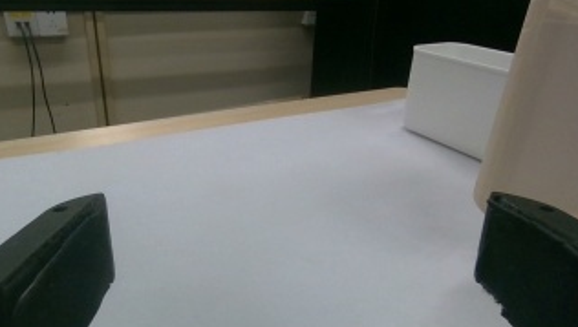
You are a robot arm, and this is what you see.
The tray @ (x=573, y=94) has a depth from the camera of 23.0 centimetres.
Seen from the camera, the bin @ (x=454, y=94) lies at a depth of 42.6 centimetres.
Comparing how far the spot at pixel (x=536, y=189) and the spot at pixel (x=92, y=154) are from the camera, the farther is the spot at pixel (x=92, y=154).
